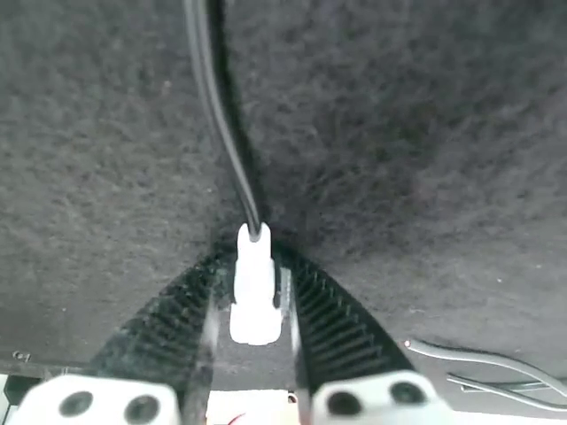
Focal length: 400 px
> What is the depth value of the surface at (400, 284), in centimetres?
About 12.9 centimetres from the camera.
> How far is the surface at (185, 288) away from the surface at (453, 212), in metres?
Around 0.068 metres.
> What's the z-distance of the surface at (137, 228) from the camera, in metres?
The depth is 0.099 metres.
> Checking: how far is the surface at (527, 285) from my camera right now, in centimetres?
I'd say 12.9 centimetres.
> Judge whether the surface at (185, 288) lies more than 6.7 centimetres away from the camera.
yes
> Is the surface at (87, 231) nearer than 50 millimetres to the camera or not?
no
